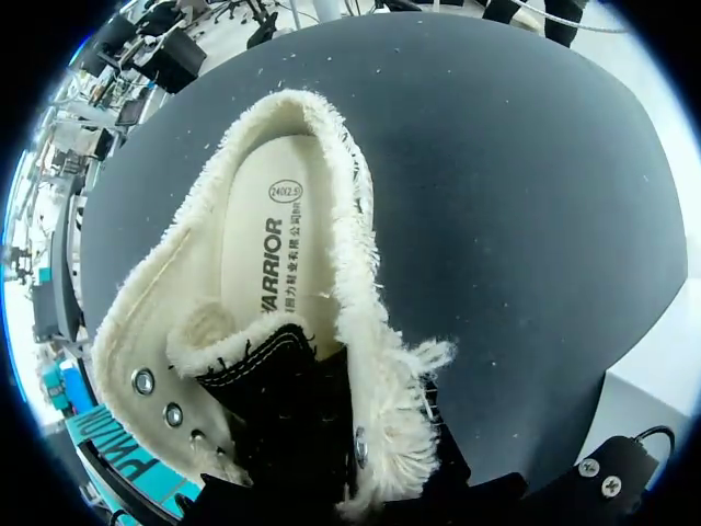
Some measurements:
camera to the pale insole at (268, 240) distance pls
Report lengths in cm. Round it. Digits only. 11
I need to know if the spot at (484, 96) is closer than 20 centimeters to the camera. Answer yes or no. Yes
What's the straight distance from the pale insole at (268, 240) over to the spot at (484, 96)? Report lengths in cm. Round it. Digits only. 18
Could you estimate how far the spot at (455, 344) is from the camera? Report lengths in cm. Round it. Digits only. 12
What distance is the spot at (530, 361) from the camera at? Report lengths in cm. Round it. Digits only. 11
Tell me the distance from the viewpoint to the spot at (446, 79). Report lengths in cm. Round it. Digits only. 12
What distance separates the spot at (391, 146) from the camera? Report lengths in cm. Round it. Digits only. 12
